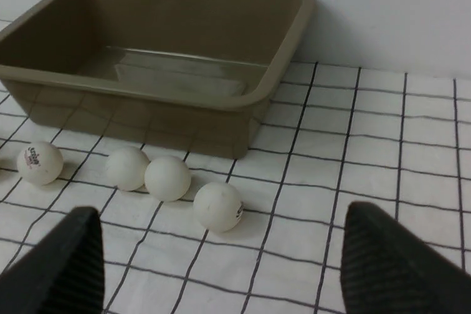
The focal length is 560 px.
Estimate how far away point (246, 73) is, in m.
0.549
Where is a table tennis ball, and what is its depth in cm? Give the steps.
Location: (39, 162)
Opposite edges: (21, 151), (58, 175)
Apparent size = sqrt((58 - 21)**2 + (175 - 151)**2) = 44 px
Actual size ~ 3.5 cm
Depth = focal length * actual size / apparent size = 560 * 3.5 / 44 = 44.5 cm
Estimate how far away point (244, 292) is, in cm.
36.8
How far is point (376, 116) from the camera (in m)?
0.486
